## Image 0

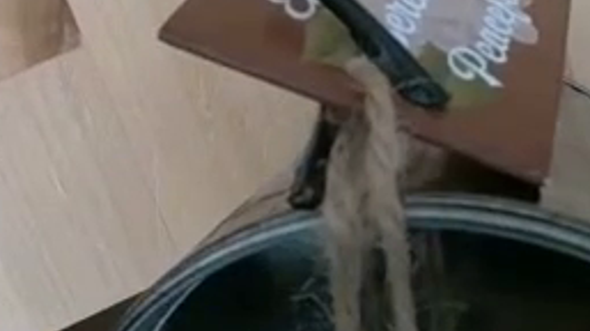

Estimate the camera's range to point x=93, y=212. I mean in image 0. 18.3 centimeters
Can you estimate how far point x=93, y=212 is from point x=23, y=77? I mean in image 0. 3.5 centimeters
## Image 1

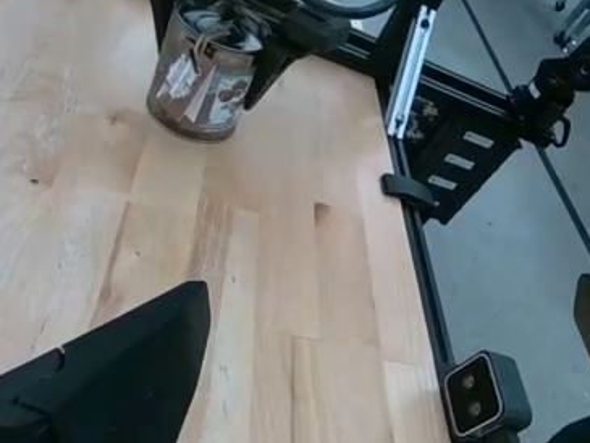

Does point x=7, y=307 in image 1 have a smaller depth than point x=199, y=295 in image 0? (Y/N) N
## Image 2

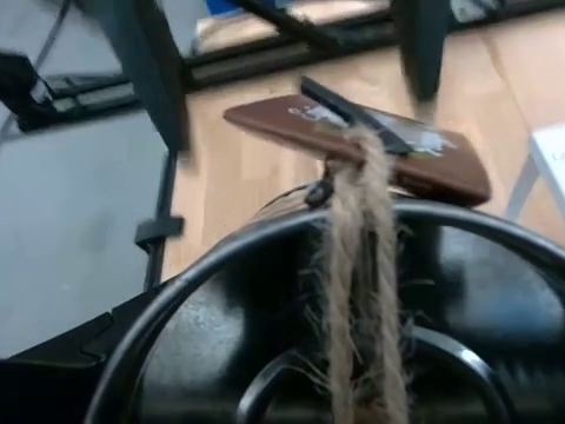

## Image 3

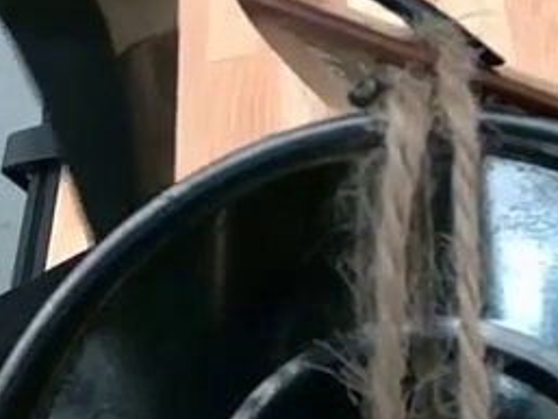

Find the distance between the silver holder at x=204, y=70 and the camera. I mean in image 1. 38.7 centimeters
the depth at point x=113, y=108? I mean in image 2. 60.5 centimeters
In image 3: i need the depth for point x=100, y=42 10.0 centimeters
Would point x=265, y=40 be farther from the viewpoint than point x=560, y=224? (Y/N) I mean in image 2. Y
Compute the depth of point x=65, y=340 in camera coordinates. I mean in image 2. 6.5 centimeters
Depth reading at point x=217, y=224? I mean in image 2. 44.4 centimeters
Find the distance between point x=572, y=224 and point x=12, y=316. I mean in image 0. 17.3 centimeters
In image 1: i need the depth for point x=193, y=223 37.2 centimeters
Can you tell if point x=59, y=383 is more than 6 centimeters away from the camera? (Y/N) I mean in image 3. Y
